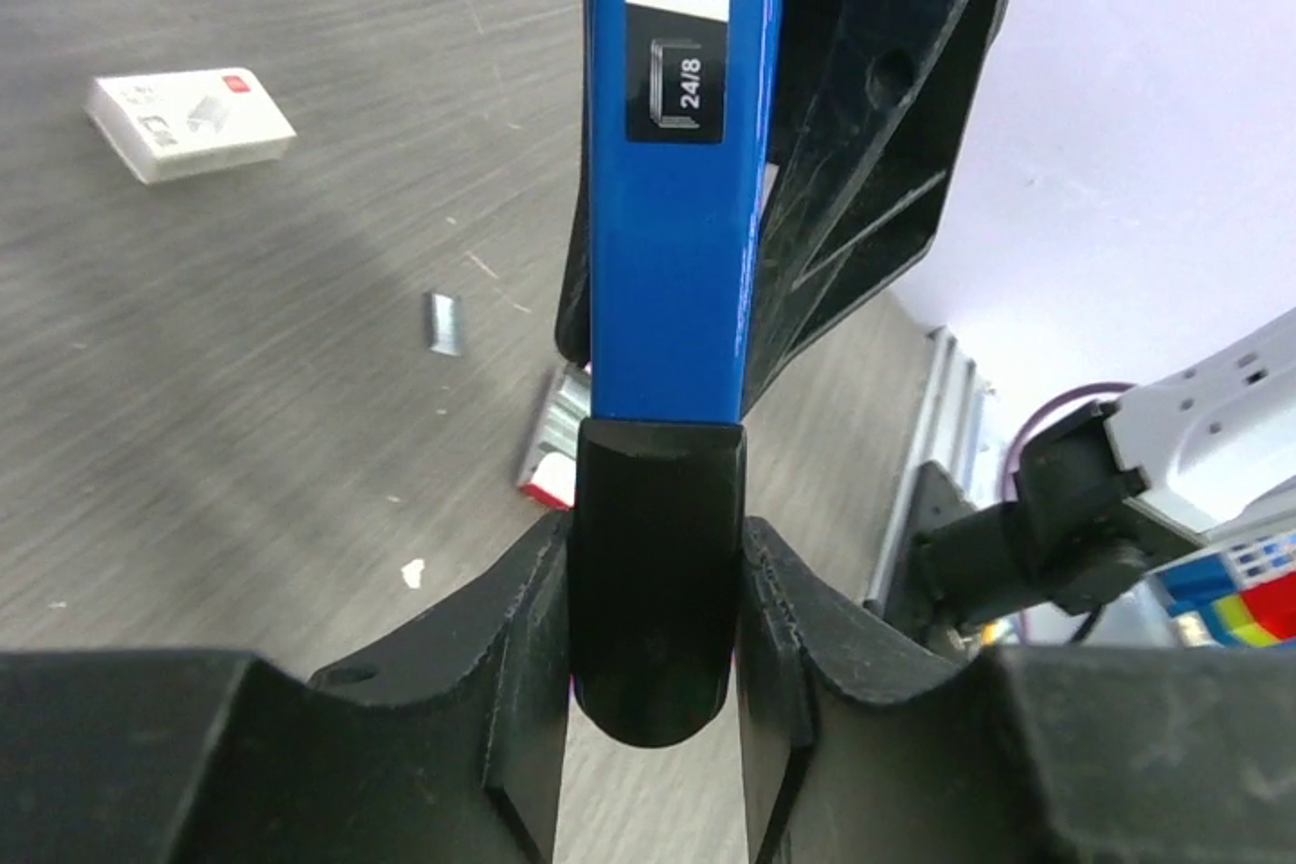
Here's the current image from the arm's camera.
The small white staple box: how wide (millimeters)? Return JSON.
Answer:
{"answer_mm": 36}
